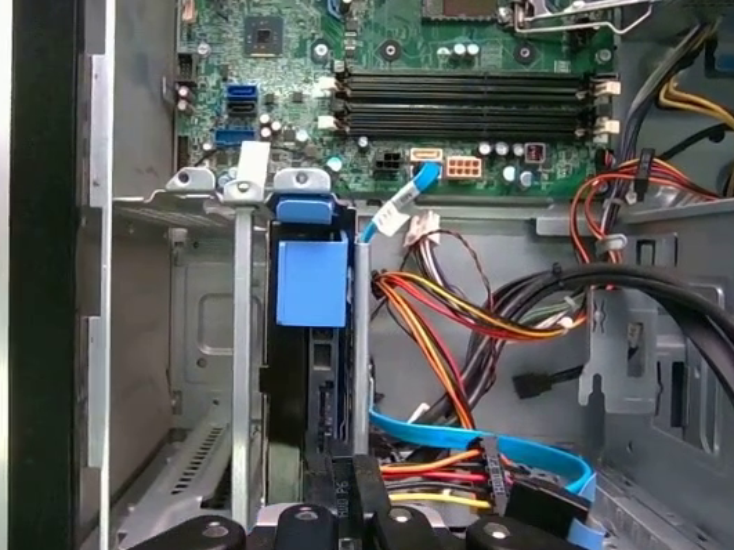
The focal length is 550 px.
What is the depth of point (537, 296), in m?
0.275
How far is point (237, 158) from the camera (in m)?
0.308
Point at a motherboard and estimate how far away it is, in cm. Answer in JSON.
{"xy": [358, 49], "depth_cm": 30.8}
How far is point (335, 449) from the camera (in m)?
0.174
